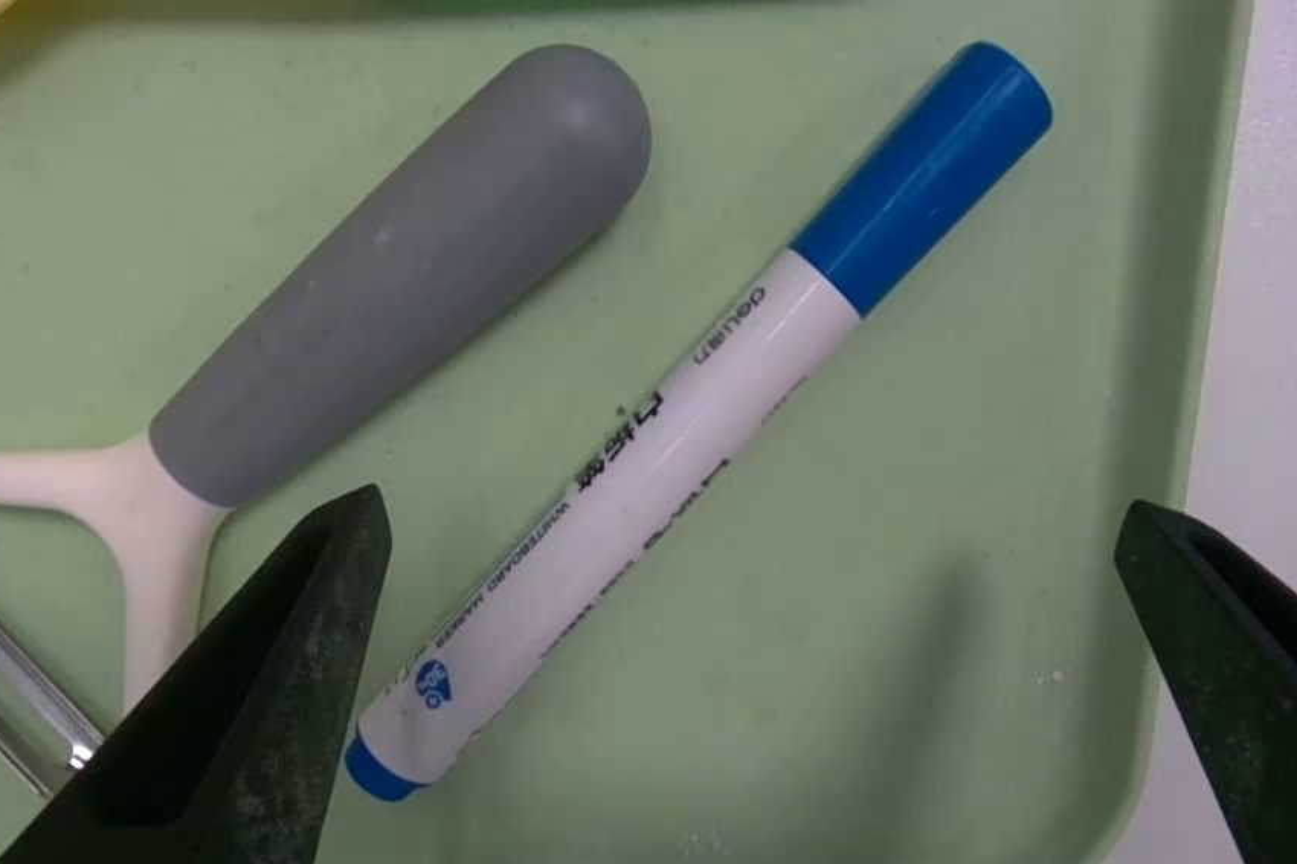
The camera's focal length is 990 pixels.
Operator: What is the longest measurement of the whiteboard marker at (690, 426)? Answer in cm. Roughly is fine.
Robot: Estimated 15 cm.
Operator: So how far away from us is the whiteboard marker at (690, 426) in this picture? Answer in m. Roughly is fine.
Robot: The whiteboard marker at (690, 426) sits about 0.15 m away.
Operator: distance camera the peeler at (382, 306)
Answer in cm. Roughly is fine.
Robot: I'd say 14 cm.
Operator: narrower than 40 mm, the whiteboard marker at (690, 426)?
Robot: Yes.
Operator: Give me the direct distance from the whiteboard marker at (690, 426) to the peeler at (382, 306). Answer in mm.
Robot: About 47 mm.
